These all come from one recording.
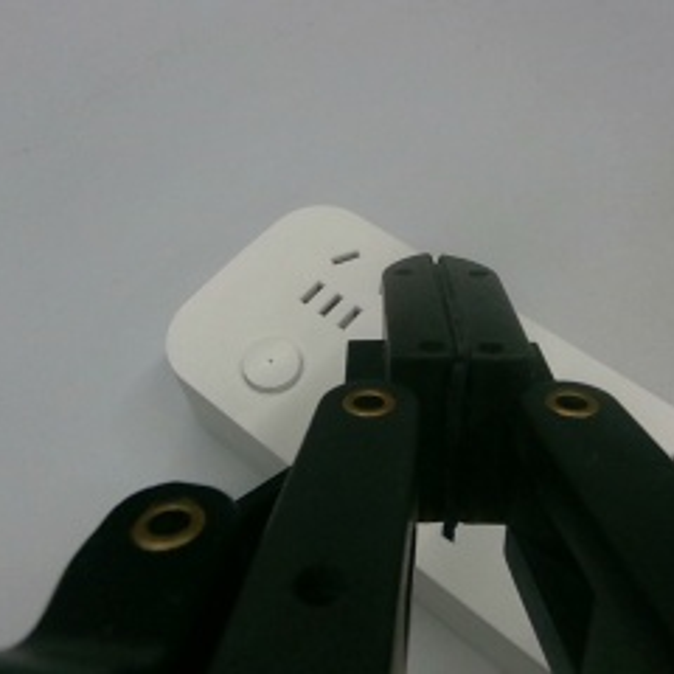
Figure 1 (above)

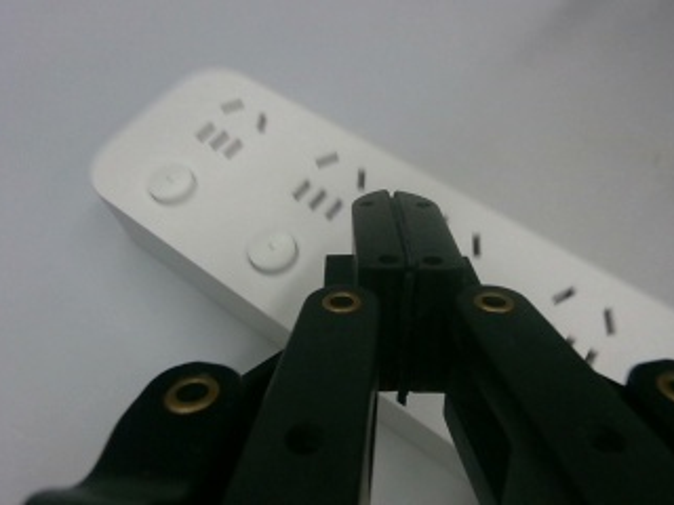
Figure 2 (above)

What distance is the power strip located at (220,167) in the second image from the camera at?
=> approximately 151 millimetres
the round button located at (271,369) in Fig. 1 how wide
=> approximately 14 millimetres
